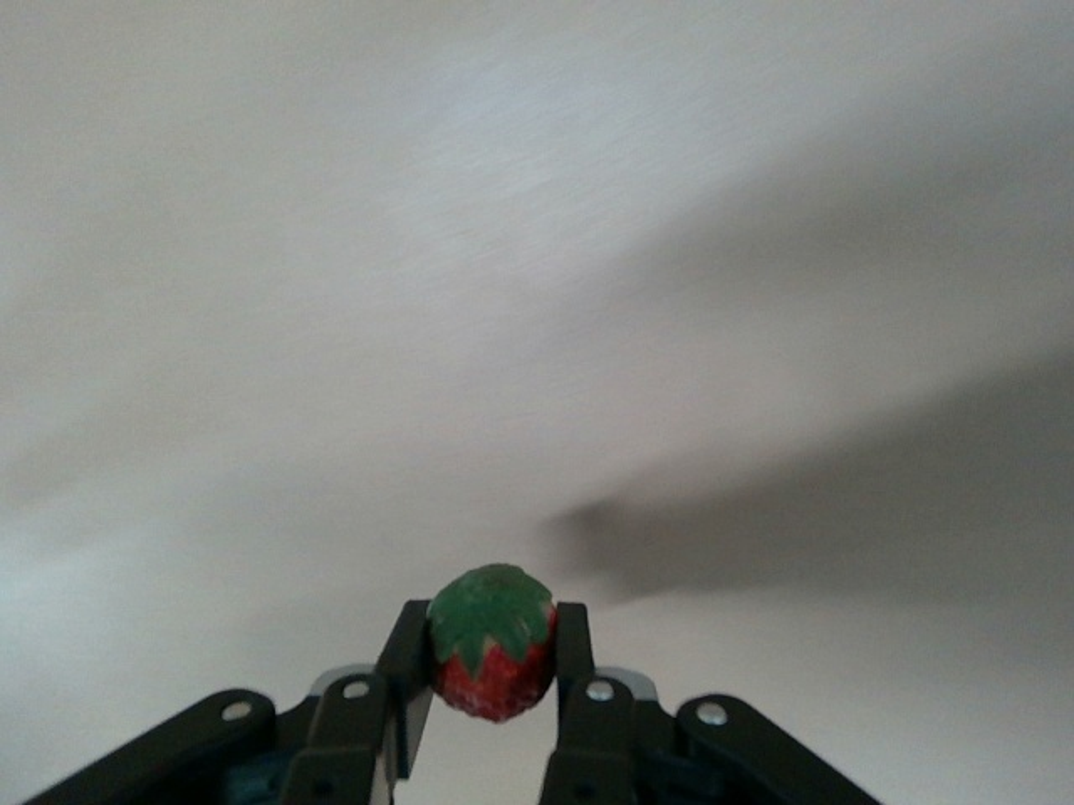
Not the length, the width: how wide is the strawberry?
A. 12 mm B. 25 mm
B
